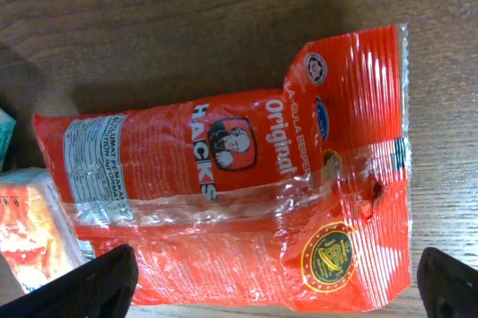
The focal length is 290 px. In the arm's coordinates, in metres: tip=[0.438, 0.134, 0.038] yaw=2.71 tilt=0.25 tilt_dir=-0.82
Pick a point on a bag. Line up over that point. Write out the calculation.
Bag: pixel (245, 183)
Going straight down, the gripper lands at: (280, 246)
Offset right in the image: about -0.012 m
Offset up in the image: about 0.023 m
Image right, in the arm's axes = (cos(yaw), sin(yaw)) = (cos(2.71), sin(2.71)) = (-0.908, 0.418)
Image up, in the arm's axes = (-sin(yaw), cos(yaw)) = (-0.418, -0.908)
Move = offset right * image right + offset up * image up = -0.012 * (-0.908, 0.418) + 0.023 * (-0.418, -0.908) = (0.001, -0.026) m
New position = tip + move = (0.438, 0.134) + (0.001, -0.026) = (0.439, 0.108) m
Distance to move = sqrt(0.001^2 + (-0.026)^2) = 0.026 m
Lined up before moving (within 0.02 m)? 0.026 >= 0.02, so no
